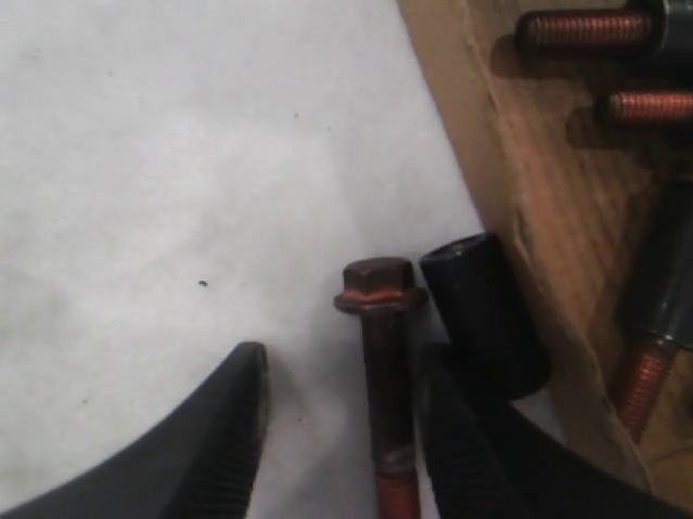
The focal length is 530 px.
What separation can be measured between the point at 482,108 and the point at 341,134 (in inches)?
1.43

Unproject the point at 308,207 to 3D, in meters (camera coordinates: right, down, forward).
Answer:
(-0.009, -0.012, 0.123)

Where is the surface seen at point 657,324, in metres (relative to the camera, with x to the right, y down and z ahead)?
(0.065, 0.013, 0.112)

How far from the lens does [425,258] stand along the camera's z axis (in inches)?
4.44

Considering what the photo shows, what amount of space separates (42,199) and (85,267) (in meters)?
0.017

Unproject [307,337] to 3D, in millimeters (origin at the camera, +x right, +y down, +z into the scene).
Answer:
(-9, 18, 125)

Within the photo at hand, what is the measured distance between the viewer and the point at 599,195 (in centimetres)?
12.7

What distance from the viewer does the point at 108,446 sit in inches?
4.79

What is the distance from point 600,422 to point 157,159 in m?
0.108

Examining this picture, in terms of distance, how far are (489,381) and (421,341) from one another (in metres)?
0.018

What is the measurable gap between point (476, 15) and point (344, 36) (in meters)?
0.031

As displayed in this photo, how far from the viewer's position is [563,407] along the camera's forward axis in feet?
0.403

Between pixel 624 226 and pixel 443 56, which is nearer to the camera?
pixel 443 56

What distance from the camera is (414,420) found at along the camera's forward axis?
0.124m

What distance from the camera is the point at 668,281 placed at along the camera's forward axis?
0.369ft

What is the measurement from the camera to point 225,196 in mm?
121

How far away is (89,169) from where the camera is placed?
11.8 cm

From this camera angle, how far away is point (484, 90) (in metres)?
0.095
